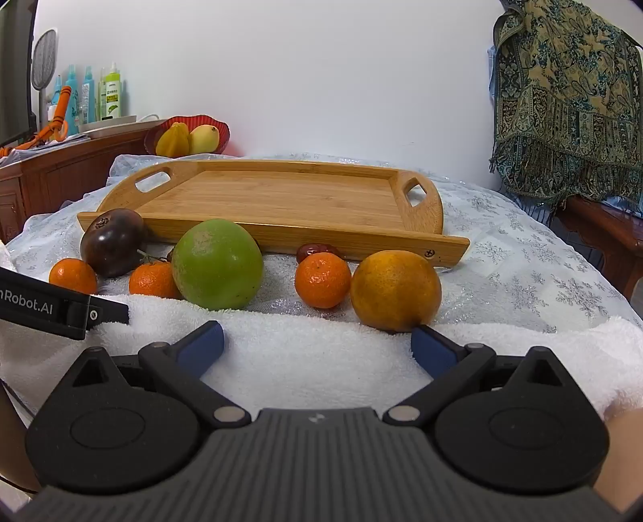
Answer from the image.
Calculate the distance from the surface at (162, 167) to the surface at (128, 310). About 0.307 meters.
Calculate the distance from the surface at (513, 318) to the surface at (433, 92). About 0.678 meters.
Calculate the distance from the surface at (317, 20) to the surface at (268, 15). About 0.136 meters.
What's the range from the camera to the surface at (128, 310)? About 0.137 meters.
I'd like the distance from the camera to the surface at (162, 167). About 0.373 meters.
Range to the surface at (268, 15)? About 0.600 meters.
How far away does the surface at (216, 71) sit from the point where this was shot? About 0.687 meters.
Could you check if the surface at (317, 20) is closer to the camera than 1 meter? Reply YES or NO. YES.
